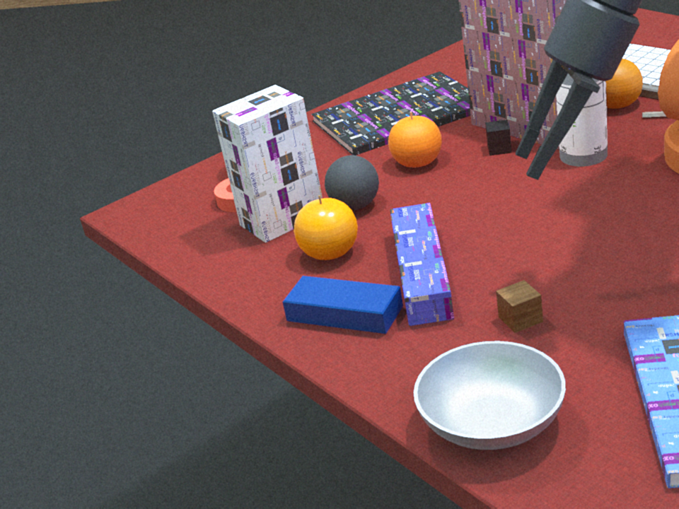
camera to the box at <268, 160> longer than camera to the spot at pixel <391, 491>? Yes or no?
no
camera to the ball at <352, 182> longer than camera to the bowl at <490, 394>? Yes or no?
yes
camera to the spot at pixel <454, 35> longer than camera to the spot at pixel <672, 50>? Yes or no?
yes
